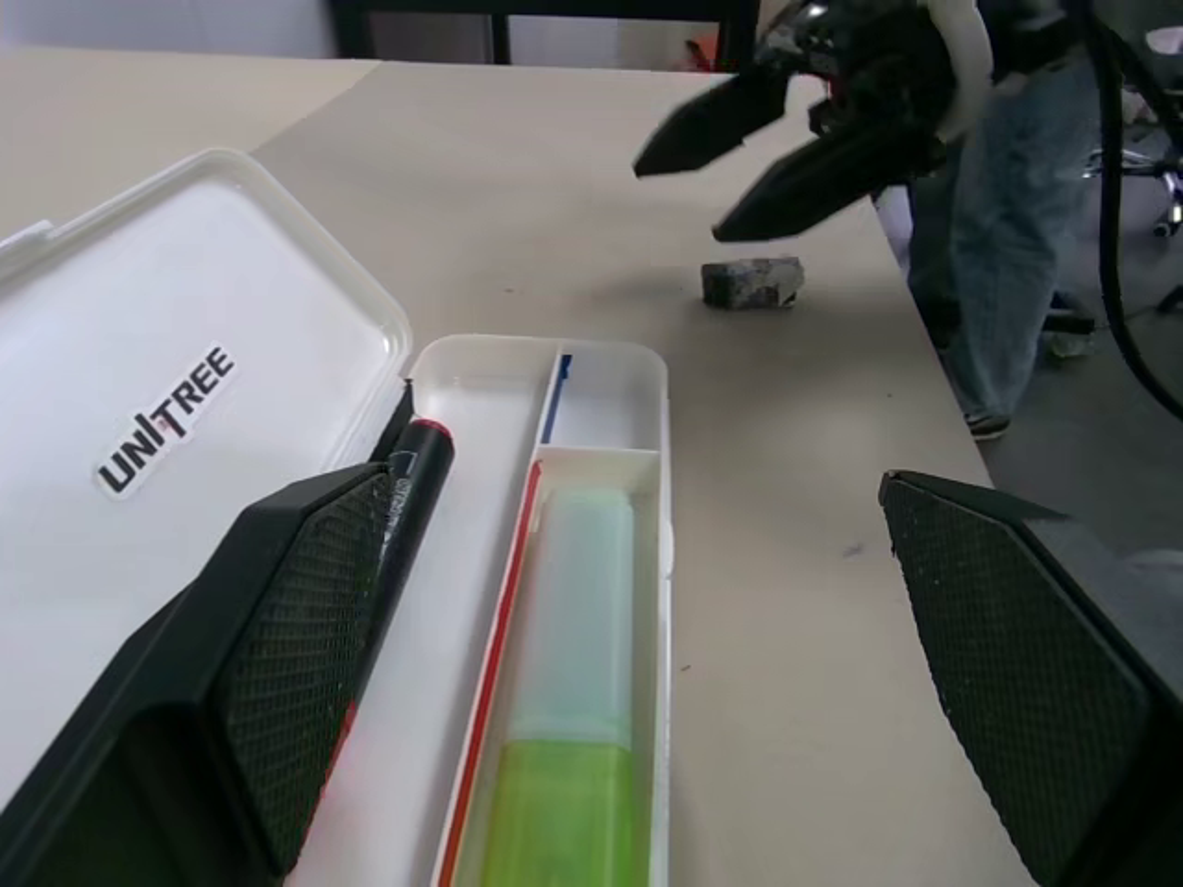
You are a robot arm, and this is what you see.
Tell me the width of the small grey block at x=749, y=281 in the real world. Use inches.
roughly 0.8in
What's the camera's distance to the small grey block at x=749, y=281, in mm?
288mm.
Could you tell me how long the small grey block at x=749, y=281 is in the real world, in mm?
I make the small grey block at x=749, y=281 about 41mm.
